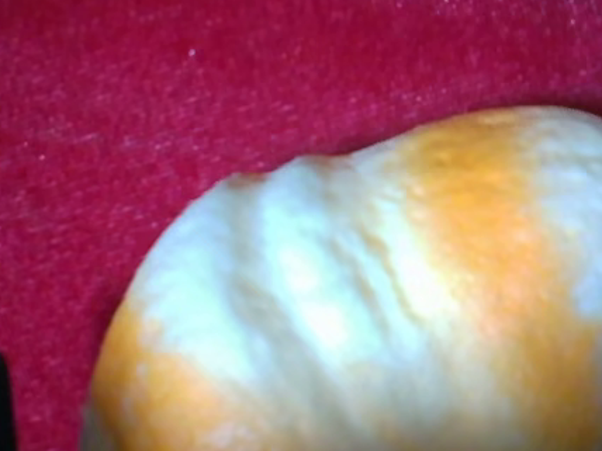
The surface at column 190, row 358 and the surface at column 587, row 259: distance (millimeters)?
44

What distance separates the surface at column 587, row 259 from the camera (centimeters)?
9.3

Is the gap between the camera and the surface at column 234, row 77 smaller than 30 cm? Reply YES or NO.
YES

